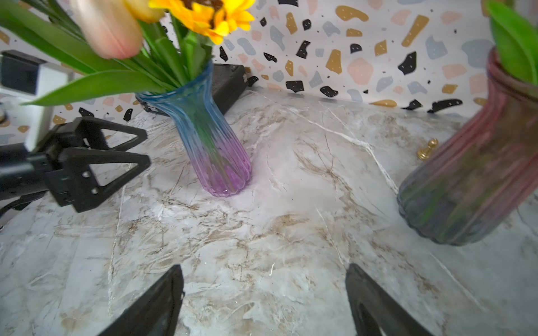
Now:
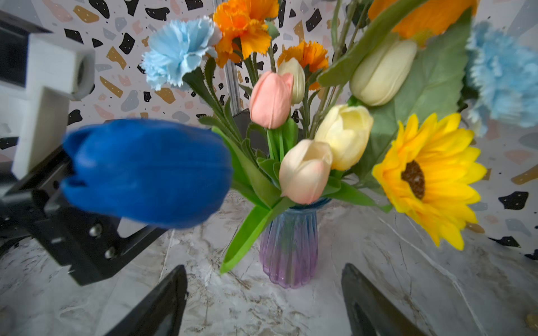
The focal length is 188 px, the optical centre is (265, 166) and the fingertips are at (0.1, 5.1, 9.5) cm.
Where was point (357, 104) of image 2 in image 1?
out of view
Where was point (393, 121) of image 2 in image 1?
out of view
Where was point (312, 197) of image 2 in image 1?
[119, 41]
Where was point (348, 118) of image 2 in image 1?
out of view
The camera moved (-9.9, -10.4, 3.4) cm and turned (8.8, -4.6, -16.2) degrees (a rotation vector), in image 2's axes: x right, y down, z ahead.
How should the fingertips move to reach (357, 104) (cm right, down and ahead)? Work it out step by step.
Match in image 1: out of view, so can't triangulate
Depth ≈ 15.3 cm
Right of the camera ≈ 7.5 cm
Down from the camera ≈ -4.7 cm
From the fingertips = (right, down, depth) - fingertips = (7.5, -4.7, 15.3) - (0.1, 5.1, 9.5) = (7.4, -9.8, 5.8) cm
Between the fingers? no
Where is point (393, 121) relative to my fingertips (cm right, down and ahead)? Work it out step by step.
Match in image 1: out of view, so can't triangulate
Depth ≈ 14.2 cm
Right of the camera ≈ 9.7 cm
Down from the camera ≈ -3.2 cm
From the fingertips = (right, down, depth) - fingertips = (9.7, -3.2, 14.2) - (0.1, 5.1, 9.5) = (9.6, -8.3, 4.7) cm
Between the fingers? no
